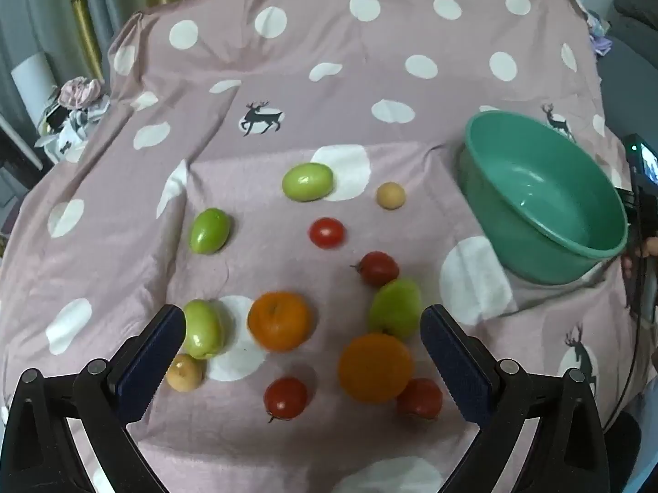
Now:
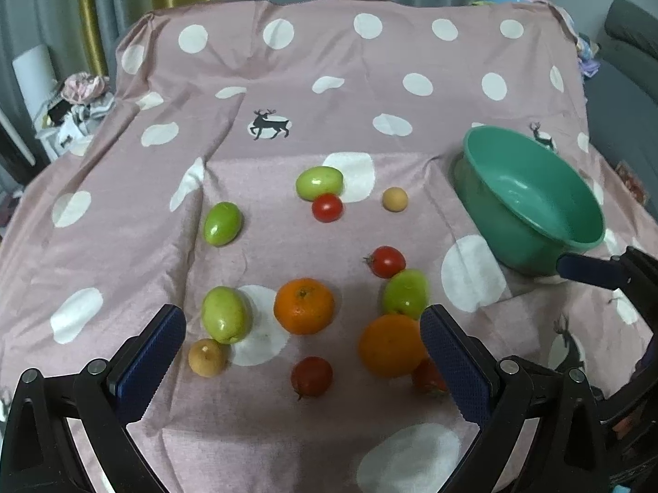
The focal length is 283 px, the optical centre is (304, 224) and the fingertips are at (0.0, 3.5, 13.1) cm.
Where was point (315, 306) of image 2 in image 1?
[288, 322]
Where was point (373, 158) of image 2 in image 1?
[367, 150]
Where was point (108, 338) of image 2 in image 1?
[93, 350]
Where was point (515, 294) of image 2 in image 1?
[521, 307]
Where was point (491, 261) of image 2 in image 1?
[496, 266]
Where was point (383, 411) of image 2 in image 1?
[362, 434]
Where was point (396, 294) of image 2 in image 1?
[383, 308]
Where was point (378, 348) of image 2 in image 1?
[361, 372]
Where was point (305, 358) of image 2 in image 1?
[279, 378]
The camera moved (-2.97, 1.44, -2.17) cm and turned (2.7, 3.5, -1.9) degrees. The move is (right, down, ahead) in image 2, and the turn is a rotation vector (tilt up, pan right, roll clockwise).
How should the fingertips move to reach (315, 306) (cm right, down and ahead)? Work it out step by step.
Match in image 1: (288, 322)
Lens distortion: small
With the camera's turn undone = (288, 322) rotated by (-2.7, -3.5, 1.9) degrees = (267, 337)
Parallax in x = 267 - 315 = -48 px
Pixels from centre = 267 - 304 = -37 px
Depth = (focal length * move right - pixels from centre * move ahead) / parallax = (283 * (-2.97) - (-37) * (-2.17)) / (-48) = (-840.51 - 80.29) / (-48) = -920.8 / (-48) = 19.2 cm
Right of the camera = (x - centre x) * depth / focal length = (315 - 304) * 19.2 / 283 = 0.7 cm
Down from the camera = (y - centre y) * depth / focal length = (306 - 224) * 19.2 / 283 = 5.6 cm
Offset = (right, down, depth) - fingertips = (0.7, 5.6, 19.2) - (0.0, 3.5, 13.1) = (0.7, 2.1, 6.1) cm
Would closing now pinch that exact spot? no
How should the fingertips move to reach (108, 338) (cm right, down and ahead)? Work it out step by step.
Match in image 1: (93, 350)
Lens distortion: too large to triangulate
Depth by eye ~ 17.3 cm
Right of the camera ~ -15.7 cm
Down from the camera ~ 9.2 cm
Offset = (right, down, depth) - fingertips = (-15.7, 9.2, 17.3) - (0.0, 3.5, 13.1) = (-15.7, 5.7, 4.2) cm
Would closing now pinch that exact spot? no
